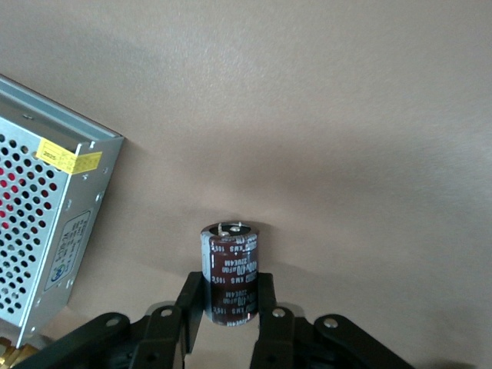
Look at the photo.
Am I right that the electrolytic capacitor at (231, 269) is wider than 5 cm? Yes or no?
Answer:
no
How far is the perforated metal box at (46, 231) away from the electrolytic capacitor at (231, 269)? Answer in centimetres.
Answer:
9.5 cm
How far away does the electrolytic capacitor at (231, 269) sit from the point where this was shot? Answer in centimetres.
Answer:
14.2 cm
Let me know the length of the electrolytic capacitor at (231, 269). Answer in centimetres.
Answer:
5.2 cm
